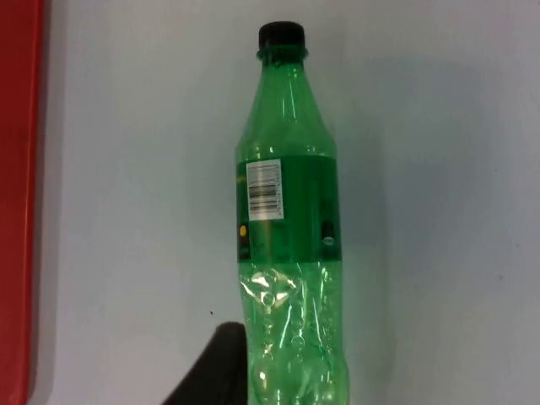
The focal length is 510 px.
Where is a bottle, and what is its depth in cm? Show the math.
Position in the image: (288, 207)
Opposite edges: (237, 217), (337, 211)
Apparent span = √((337 − 237)² + (217 − 211)²) = 100 px
Physical span ≈ 5.9 cm
Depth = focal length × physical span ÷ apparent span = 510 × 5.9 ÷ 100 = 30.1 cm
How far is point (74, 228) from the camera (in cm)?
35.4
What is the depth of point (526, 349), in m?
0.332
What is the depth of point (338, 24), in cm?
36.3
